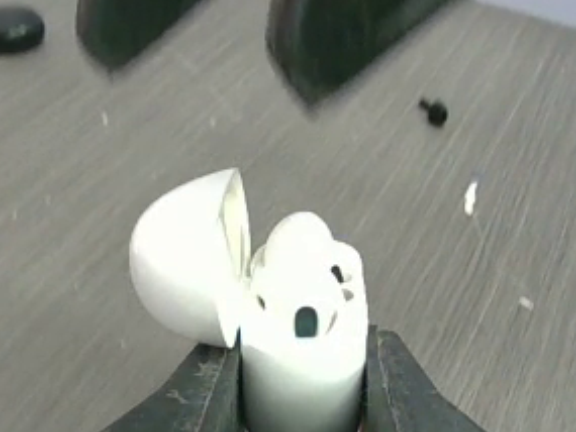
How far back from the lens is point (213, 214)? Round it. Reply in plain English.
Somewhere near 13 cm.

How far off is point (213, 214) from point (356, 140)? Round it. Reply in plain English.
About 41 cm.

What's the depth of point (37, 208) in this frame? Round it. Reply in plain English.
About 46 cm.

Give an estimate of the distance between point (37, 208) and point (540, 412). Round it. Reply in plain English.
About 30 cm.

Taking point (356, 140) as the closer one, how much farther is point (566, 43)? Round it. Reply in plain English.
Point (566, 43) sits 13 cm further back.

